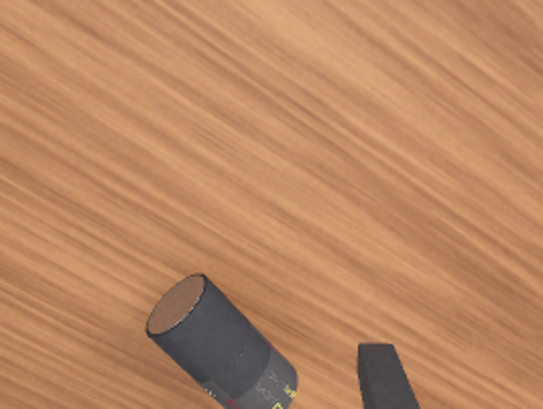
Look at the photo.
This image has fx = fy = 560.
closest to lens, point <291, 330> or the battery at <222, 351> - The battery at <222, 351>.
point <110, 137> depth estimate - 17.1 cm.
point <413, 287> depth (from camera) - 19.8 cm.
distance from camera to point <194, 338> - 17.6 cm.
point <84, 204> depth - 18.2 cm.
point <505, 249> z-depth - 19.0 cm.
